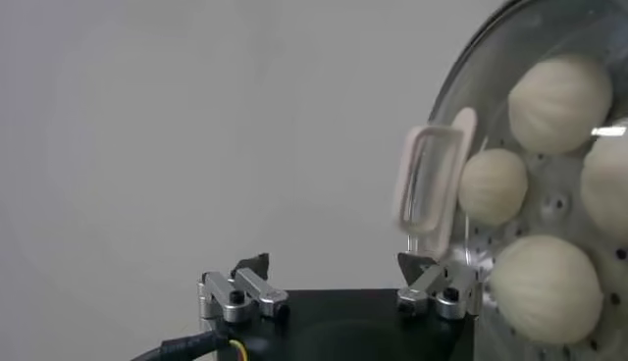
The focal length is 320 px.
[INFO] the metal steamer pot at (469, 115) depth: 33.3 centimeters
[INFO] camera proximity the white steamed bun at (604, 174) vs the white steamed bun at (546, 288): The white steamed bun at (604, 174)
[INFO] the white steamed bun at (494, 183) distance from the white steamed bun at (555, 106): 9.1 centimeters
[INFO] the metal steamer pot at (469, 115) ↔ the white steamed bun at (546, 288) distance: 18.1 centimeters
